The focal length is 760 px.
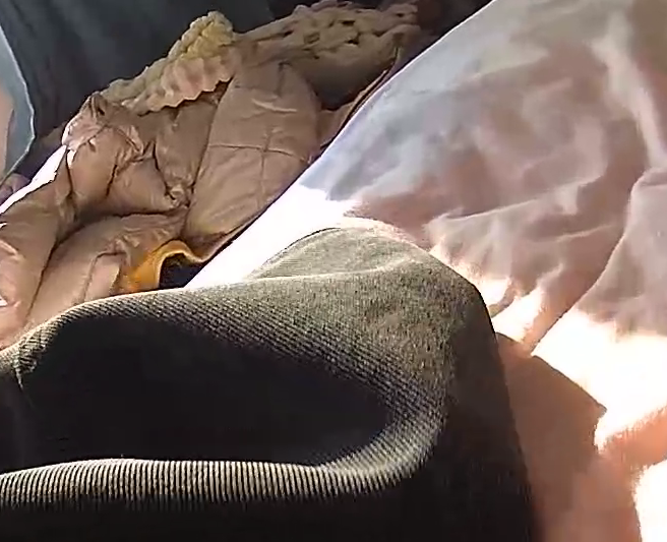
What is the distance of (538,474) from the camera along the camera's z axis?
18.0cm

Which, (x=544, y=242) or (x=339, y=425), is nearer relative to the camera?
(x=339, y=425)

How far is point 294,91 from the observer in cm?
100.5

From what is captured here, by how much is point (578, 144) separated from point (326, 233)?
4.60 inches

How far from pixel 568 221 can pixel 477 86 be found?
0.12 metres

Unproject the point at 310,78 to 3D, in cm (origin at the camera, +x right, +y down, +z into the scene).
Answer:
(-2.7, -27.7, 107.6)

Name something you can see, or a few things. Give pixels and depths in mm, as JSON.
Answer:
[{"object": "beige quilted jacket", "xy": [128, 187], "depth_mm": 991}]

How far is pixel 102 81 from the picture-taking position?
4.421 ft

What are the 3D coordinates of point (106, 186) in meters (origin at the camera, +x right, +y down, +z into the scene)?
(-0.298, -0.118, 0.986)

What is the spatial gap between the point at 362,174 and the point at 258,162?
60.5cm

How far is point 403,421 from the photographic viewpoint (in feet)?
0.51

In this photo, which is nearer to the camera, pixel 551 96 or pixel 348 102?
pixel 551 96

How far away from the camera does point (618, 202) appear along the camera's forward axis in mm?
278

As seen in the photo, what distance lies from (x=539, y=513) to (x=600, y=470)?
18 mm

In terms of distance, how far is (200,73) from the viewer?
1009 mm

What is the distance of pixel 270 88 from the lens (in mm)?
995

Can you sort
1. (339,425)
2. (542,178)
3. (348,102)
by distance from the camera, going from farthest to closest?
1. (348,102)
2. (542,178)
3. (339,425)

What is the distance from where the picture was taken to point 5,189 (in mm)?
1163
